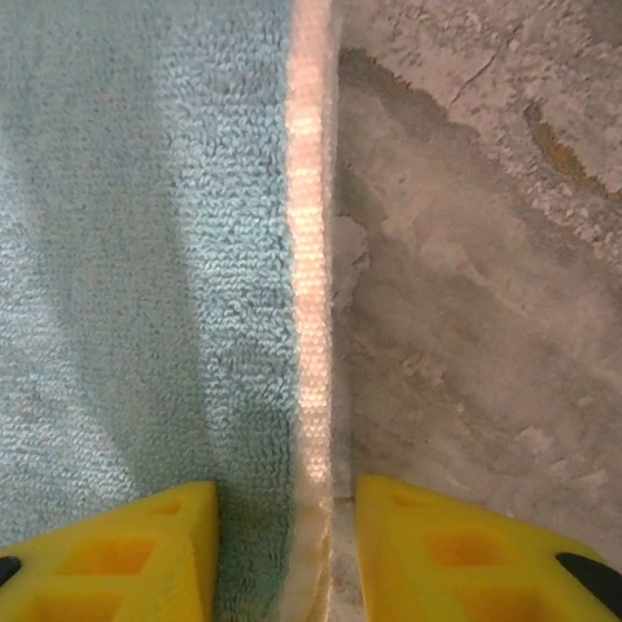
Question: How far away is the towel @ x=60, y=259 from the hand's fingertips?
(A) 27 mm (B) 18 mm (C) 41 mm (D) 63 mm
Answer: D

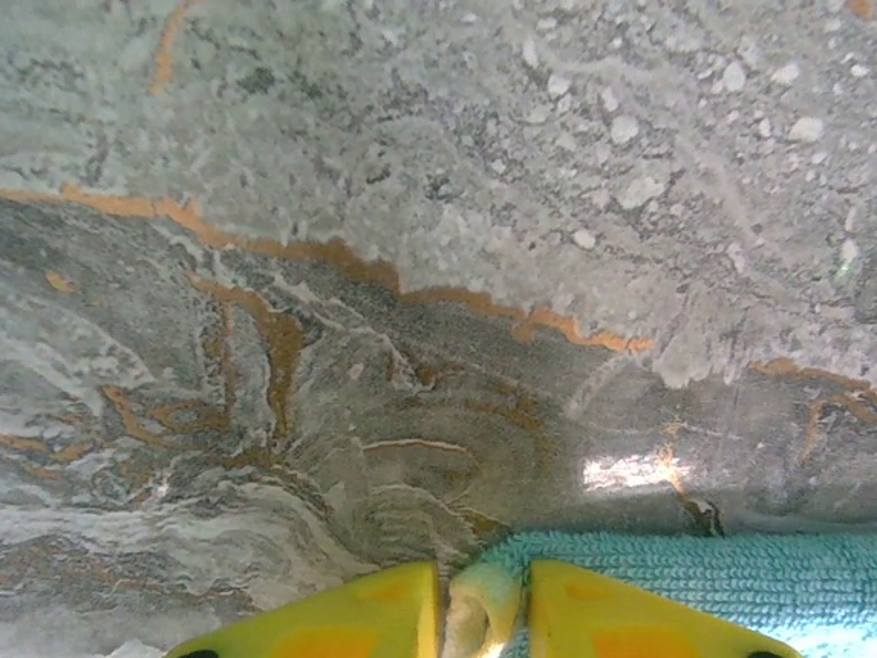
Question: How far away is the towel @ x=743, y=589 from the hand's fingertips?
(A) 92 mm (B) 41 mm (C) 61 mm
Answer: B

